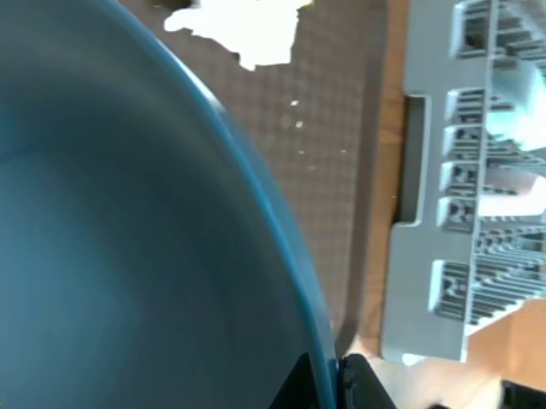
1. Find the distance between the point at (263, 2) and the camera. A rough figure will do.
330 millimetres.
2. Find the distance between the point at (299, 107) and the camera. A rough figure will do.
404 millimetres.
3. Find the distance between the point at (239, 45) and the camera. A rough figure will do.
340 millimetres.
